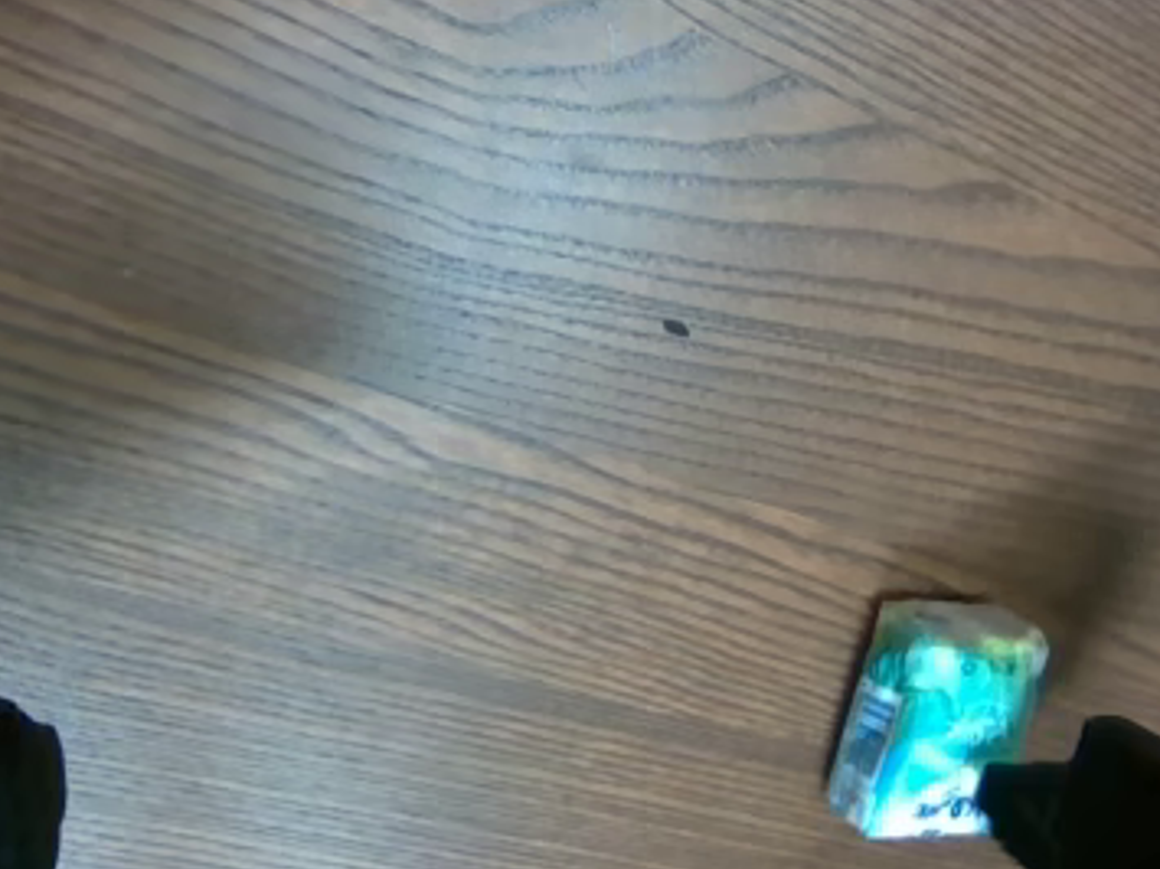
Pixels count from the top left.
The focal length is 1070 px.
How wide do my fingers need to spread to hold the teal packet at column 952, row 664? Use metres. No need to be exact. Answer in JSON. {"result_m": 0.05}
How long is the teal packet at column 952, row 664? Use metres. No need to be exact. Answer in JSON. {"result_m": 0.08}
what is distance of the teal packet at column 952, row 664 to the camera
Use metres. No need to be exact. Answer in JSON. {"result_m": 0.32}
